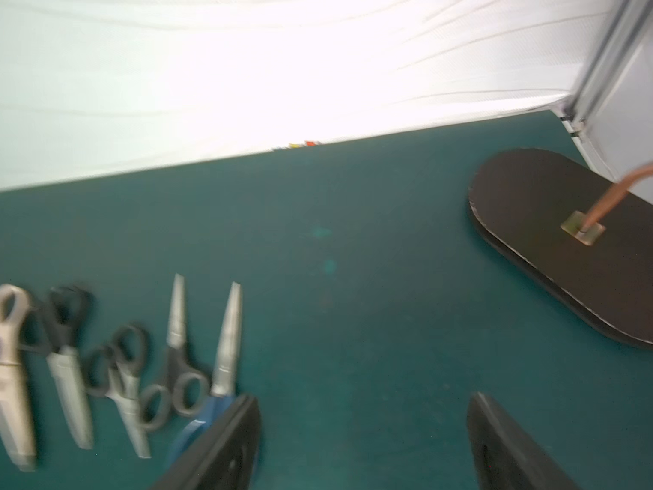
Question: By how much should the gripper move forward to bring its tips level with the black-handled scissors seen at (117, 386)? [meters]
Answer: 0.125m.

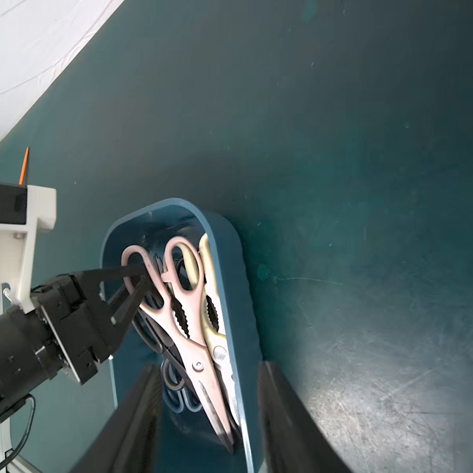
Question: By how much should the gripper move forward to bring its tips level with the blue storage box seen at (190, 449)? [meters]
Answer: 0.092m.

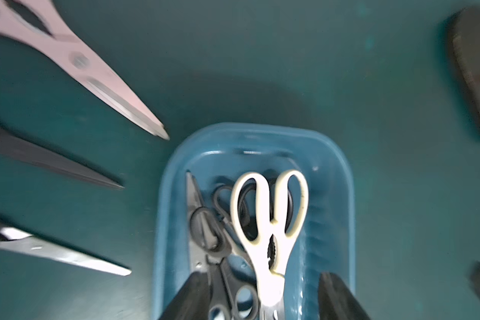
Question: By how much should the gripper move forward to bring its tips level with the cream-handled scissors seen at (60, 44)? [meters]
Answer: 0.150m.

